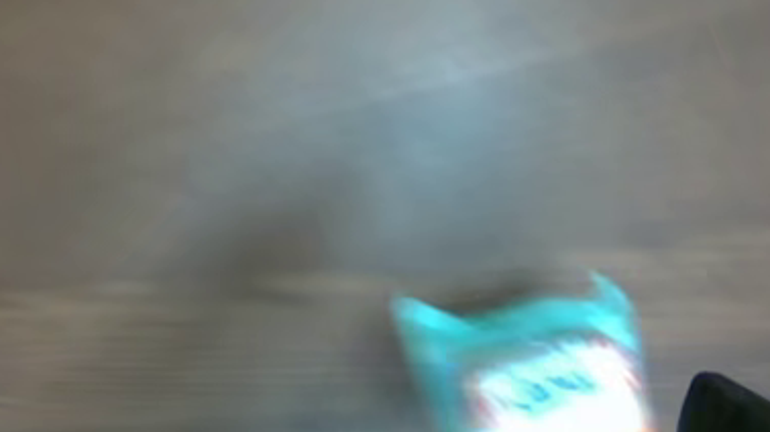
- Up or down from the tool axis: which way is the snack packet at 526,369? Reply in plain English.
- For pointing at the snack packet at 526,369, the required vertical shift in the gripper's frame is down.
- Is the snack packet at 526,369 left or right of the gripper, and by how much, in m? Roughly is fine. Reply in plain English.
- The TCP must translate sideways to align with the snack packet at 526,369, by 0.06 m right.
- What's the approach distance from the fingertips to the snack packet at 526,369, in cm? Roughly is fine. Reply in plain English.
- Moving straight along its axis, the tool tip reaches the level of the snack packet at 526,369 after 9 cm.
